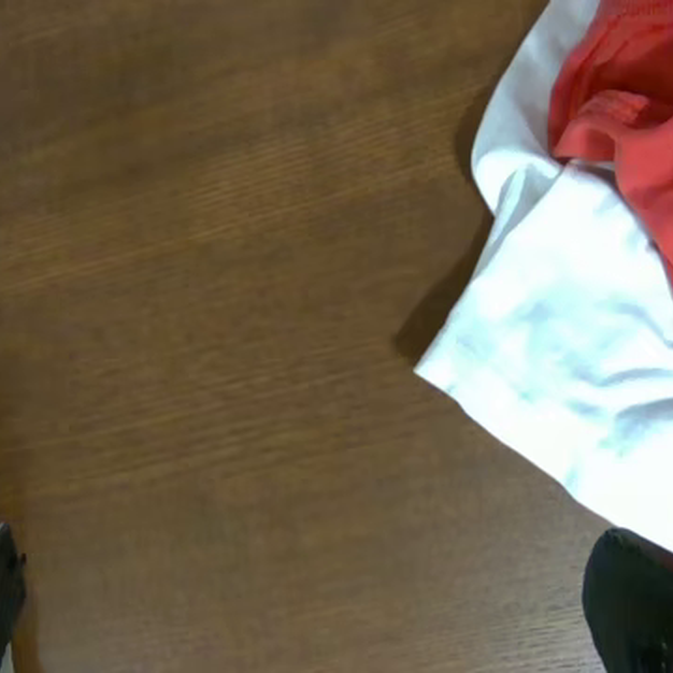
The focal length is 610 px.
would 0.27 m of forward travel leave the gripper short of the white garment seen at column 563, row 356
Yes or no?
no
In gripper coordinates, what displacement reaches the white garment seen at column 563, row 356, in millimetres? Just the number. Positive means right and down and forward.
100, 34, 139
